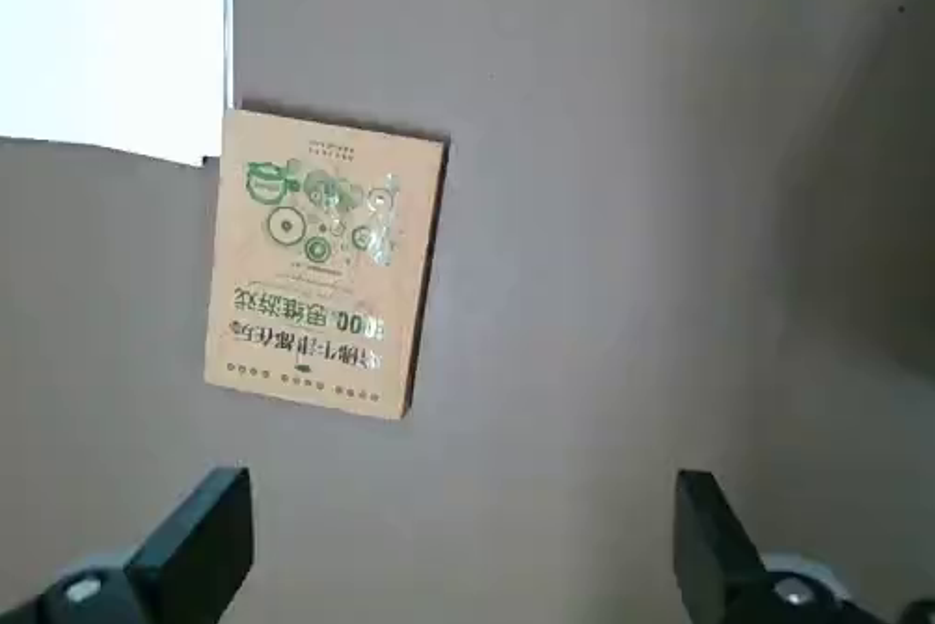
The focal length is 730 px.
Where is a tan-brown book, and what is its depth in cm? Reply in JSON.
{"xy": [326, 207], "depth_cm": 56.7}
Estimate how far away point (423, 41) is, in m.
0.546
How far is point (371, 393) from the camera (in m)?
0.595
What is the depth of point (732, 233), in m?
0.557
